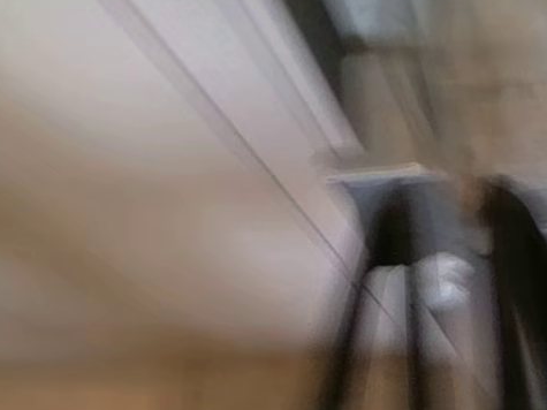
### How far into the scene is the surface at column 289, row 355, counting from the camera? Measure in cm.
Looks like 106.7 cm.

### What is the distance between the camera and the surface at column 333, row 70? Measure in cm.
About 40.4 cm.

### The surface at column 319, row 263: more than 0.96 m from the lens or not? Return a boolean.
false

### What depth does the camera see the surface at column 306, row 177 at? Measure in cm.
I'd say 52.7 cm.

